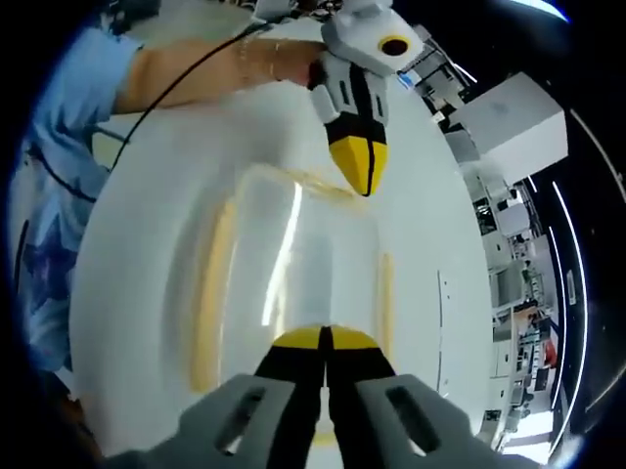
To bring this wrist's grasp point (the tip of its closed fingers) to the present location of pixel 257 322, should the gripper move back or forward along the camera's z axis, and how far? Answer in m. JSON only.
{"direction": "forward", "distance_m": 0.048}

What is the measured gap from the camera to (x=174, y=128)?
175 mm

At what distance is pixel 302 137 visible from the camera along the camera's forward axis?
11.49 inches

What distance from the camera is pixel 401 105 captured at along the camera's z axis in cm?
74.7

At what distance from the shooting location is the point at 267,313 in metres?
0.185

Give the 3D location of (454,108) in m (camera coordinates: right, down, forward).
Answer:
(2.214, -2.204, 2.479)

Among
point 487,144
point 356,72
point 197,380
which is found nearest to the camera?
point 197,380

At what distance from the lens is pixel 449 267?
0.451m

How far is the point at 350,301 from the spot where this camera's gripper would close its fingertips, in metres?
0.122

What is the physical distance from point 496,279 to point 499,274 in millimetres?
68

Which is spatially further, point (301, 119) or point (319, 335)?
point (301, 119)

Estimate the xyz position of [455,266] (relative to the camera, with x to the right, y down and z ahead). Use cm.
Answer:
(35.9, 7.8, 48.1)

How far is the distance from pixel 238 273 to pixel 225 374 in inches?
3.92

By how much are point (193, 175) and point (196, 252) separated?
84 millimetres

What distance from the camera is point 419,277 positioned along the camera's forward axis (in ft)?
1.151

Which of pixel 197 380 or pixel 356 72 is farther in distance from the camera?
pixel 356 72

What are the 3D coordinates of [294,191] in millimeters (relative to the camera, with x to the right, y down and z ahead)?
(-37, -58, 250)

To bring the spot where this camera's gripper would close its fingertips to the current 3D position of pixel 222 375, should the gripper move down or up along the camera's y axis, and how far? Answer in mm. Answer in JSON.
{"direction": "down", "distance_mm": 68}

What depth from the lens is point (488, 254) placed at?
174.1 centimetres

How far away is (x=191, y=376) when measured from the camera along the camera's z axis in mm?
121

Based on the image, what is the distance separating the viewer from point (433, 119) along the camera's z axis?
1.170 meters

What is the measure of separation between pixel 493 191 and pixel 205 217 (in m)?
2.838

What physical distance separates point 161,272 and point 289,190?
0.563 feet

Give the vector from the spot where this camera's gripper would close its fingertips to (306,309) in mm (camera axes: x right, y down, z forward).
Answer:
(-30, 20, 82)

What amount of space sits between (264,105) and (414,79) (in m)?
1.443

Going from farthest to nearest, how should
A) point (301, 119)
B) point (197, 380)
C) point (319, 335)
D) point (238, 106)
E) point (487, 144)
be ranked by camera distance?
point (487, 144)
point (301, 119)
point (238, 106)
point (197, 380)
point (319, 335)

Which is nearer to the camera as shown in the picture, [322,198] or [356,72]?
[356,72]
